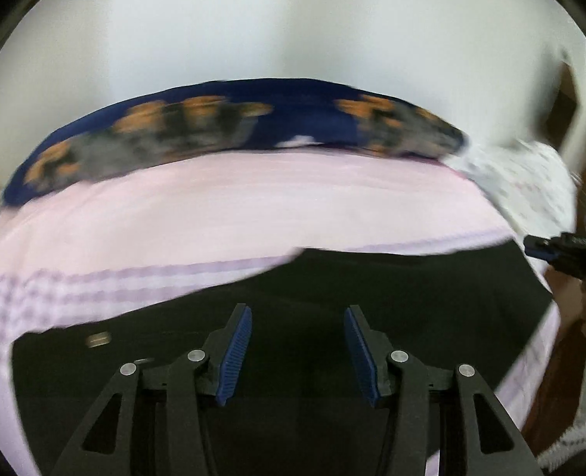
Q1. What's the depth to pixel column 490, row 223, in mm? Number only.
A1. 423

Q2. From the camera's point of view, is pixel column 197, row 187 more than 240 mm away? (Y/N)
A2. Y.

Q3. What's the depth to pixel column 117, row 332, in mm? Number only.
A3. 149

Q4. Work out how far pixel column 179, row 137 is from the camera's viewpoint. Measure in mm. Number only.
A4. 312

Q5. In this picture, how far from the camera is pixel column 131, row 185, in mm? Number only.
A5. 292

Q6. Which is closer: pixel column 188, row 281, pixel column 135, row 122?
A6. pixel column 188, row 281

